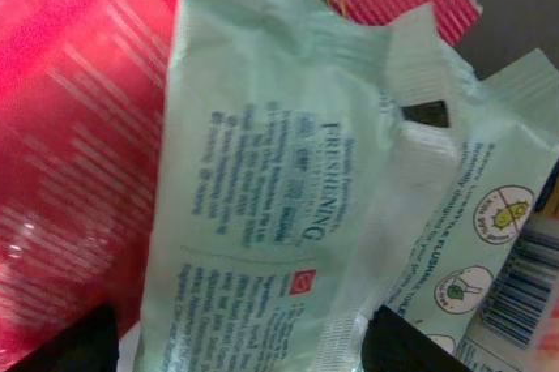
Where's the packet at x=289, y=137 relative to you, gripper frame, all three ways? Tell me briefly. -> Roughly 0.9 cm to the right, 4.9 cm up and 0.9 cm back.
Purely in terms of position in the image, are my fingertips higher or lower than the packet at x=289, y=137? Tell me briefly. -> The fingertips are lower in the image.
